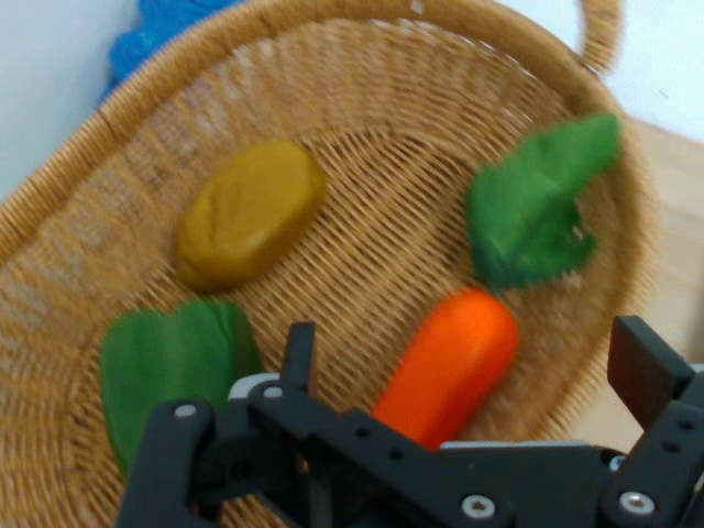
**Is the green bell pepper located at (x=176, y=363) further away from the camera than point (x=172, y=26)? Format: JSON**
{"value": false}

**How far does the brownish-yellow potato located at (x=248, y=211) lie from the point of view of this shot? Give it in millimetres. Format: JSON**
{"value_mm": 312}

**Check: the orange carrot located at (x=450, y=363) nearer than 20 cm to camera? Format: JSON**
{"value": false}

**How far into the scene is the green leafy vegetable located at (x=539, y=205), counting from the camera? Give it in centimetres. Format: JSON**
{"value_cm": 30.3}

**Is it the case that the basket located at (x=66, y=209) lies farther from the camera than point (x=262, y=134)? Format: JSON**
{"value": false}

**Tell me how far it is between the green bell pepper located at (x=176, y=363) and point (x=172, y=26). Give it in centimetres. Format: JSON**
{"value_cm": 35.9}

